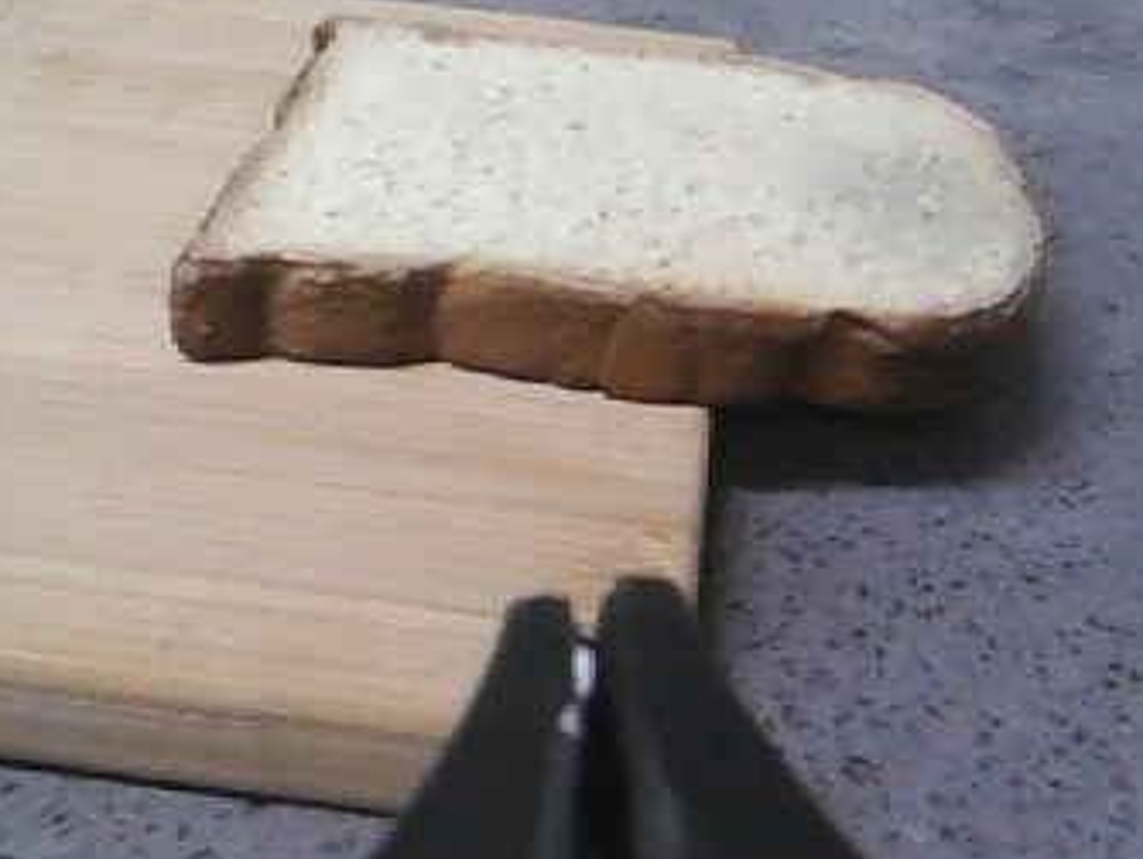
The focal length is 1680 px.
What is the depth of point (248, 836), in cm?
20.1
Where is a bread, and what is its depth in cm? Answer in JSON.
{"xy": [624, 207], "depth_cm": 28.6}
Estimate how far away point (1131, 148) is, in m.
0.407
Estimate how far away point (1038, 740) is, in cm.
22.6
